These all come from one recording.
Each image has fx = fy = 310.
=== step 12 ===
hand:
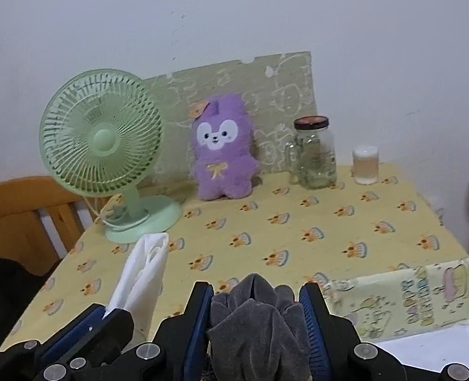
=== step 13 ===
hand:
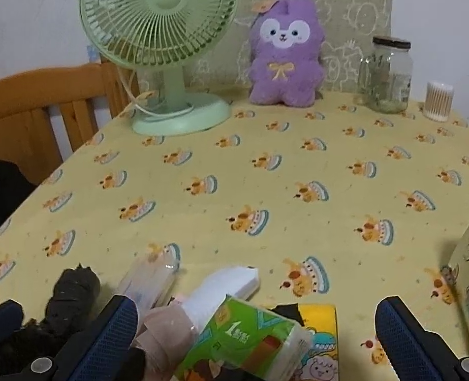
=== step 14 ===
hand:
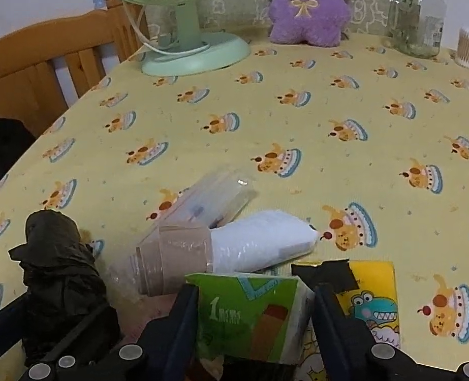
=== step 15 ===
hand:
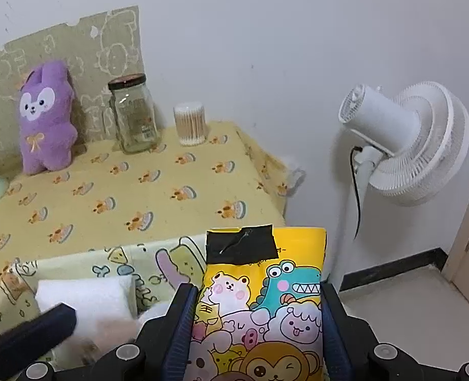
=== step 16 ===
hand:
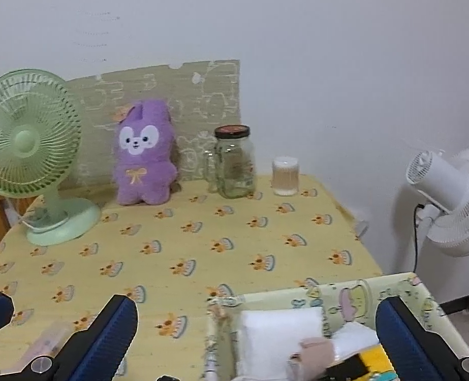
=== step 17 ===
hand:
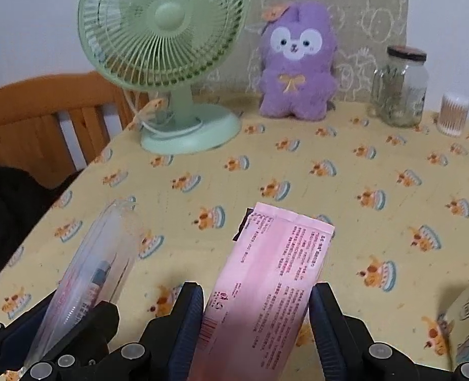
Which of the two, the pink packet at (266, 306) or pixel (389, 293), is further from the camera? pixel (389, 293)
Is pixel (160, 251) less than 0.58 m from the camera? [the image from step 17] Yep.
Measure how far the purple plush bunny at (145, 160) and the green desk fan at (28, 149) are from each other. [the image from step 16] roughly 0.249 m
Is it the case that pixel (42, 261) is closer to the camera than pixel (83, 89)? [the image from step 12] Nope.
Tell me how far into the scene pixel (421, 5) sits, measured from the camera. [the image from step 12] Looks like 0.533 m.
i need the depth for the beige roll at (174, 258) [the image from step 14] It's 0.137 m away.
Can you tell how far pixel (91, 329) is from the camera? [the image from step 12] Estimated at 0.114 m.
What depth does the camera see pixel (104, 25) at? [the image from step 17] 0.313 m from the camera.
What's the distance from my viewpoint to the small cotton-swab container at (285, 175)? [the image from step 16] I'd estimate 0.632 m.
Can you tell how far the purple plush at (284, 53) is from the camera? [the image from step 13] Roughly 0.504 m.
